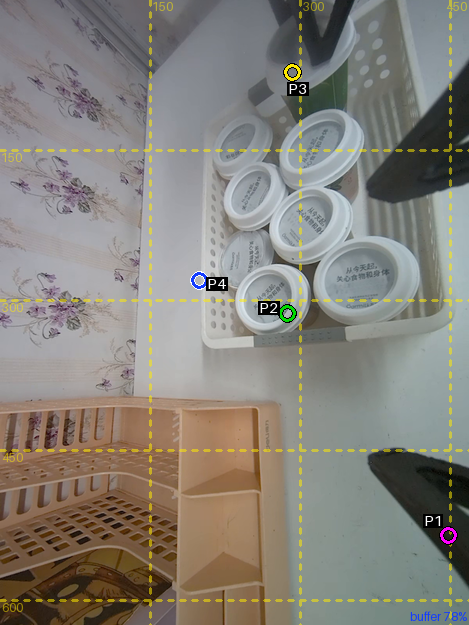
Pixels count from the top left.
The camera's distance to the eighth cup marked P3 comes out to 0.24m.
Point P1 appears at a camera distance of 0.06m.
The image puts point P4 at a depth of 0.43m.
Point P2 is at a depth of 0.24m.
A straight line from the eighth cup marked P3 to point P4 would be 0.27m long.
